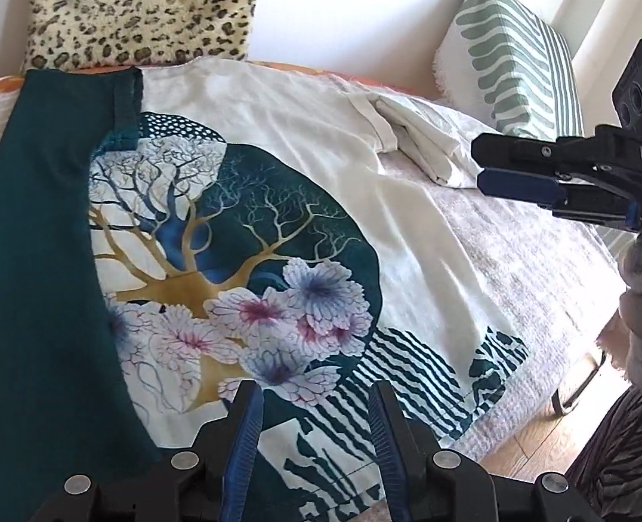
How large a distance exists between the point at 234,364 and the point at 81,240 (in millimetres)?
124

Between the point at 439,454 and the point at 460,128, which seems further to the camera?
the point at 460,128

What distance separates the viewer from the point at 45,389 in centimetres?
12.8

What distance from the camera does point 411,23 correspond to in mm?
732

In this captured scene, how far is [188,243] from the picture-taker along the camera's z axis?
0.732ft

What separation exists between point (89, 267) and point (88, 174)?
0.315 feet

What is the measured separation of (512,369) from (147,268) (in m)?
0.248

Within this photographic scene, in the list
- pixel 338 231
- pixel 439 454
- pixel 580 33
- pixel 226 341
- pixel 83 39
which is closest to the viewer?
pixel 439 454

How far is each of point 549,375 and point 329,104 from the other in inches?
16.32

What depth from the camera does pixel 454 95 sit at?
785 mm

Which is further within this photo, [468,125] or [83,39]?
[468,125]

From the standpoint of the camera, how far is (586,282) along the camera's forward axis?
0.411 m

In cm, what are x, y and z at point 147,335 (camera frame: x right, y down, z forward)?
(-8.9, 3.7, 17.1)

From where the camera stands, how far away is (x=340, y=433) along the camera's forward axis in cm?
16.7

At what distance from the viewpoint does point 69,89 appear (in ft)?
1.066

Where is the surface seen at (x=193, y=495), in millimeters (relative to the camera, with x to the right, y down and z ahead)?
(-27, 49, 62)

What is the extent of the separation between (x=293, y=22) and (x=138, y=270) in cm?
63.8

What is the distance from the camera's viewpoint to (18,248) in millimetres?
169

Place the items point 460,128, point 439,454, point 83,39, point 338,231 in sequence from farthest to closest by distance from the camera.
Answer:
point 460,128 → point 83,39 → point 338,231 → point 439,454

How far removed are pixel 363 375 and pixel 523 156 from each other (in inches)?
5.54

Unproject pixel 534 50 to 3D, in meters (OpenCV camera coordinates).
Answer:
(0.582, -0.593, 0.761)

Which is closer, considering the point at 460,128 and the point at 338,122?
the point at 338,122

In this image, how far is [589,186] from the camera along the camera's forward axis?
18.8 cm
